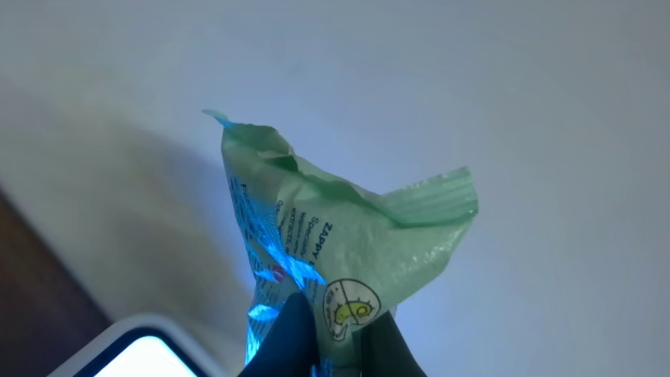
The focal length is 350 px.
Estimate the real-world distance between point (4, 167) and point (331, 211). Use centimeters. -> 31.3 centimeters.
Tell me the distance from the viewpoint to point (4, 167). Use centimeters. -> 26.4 centimeters.
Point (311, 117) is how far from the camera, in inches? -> 7.4 inches.
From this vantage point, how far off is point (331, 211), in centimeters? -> 8.1 centimeters.
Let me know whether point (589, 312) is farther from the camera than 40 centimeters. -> No.
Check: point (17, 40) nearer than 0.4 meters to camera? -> Yes.
